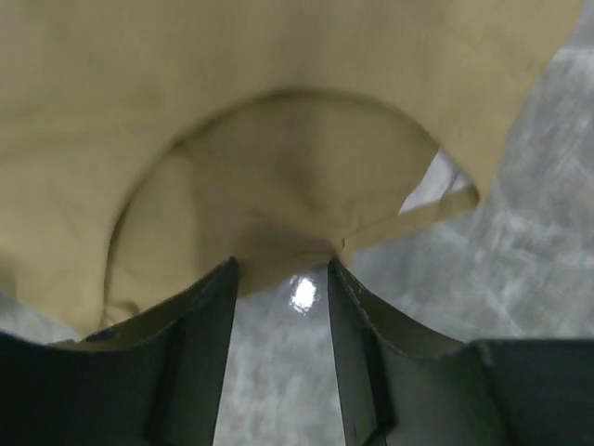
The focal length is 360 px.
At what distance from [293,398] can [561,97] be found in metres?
0.178

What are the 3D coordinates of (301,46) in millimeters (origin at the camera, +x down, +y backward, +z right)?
(-63, -129, 2)

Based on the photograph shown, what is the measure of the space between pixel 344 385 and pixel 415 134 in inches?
3.80

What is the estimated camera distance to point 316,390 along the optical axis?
18.0 centimetres

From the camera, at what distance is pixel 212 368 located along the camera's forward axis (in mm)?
107

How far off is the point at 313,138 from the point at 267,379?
0.376 feet

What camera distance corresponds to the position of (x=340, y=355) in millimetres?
110

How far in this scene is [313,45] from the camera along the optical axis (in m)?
0.129

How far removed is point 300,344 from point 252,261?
48 mm

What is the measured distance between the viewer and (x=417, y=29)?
12.9 cm

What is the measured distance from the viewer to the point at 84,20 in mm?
119

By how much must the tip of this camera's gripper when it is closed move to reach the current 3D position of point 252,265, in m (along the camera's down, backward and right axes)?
(-0.001, -0.004, -0.012)

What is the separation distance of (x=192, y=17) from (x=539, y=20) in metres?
0.125

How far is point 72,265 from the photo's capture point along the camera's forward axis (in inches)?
5.69

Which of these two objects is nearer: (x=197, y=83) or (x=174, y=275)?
(x=197, y=83)

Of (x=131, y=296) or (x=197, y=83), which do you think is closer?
(x=197, y=83)

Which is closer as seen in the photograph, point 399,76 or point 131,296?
point 399,76

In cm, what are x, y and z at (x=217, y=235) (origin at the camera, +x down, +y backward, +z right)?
(0.4, -14.8, -3.2)

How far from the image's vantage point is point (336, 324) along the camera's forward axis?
0.117 metres

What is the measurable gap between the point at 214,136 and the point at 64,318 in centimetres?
9.9

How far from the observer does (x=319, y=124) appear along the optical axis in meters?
0.138

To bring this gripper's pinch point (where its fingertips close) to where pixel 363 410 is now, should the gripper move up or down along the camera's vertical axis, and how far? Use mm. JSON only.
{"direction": "down", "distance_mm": 19}

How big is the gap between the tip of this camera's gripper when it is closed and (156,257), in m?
0.052

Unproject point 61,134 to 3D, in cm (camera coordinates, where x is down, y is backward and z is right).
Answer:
(-3.3, -12.9, -8.4)

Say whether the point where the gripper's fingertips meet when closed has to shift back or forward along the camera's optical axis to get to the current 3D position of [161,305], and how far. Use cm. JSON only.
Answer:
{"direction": "back", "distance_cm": 5.2}
